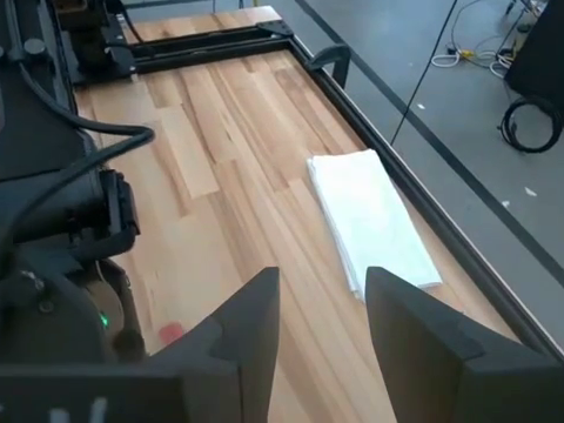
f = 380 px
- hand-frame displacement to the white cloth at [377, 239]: Right 103 mm / down 155 mm / forward 368 mm.
